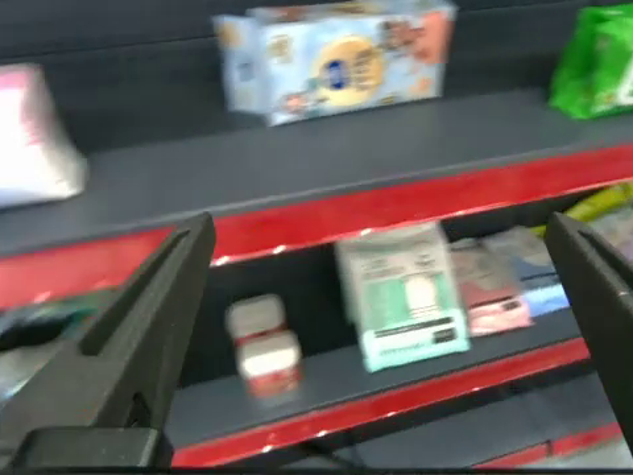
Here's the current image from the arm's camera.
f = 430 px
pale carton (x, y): x=405, y=297
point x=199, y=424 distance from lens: 27.2 in
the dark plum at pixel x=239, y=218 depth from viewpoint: Dark plum not found
